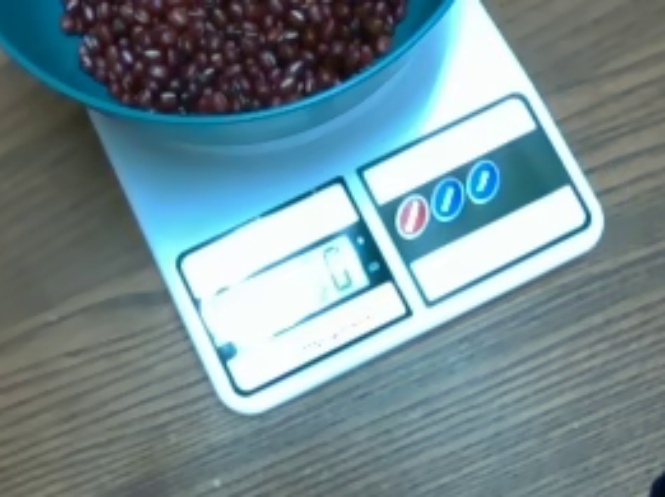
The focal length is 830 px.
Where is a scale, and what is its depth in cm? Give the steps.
Pixel: (345, 230)
Endpoints: (162, 270), (539, 96)
Size in pixels = √((539 - 162)² + (270 - 96)²) = 415 px
Actual size ≈ 15.1 cm
Depth = focal length × actual size / size in pixels = 830 × 15.1 / 415 = 30.2 cm
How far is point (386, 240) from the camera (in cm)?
29.6
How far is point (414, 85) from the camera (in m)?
0.306
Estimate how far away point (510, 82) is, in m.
0.305
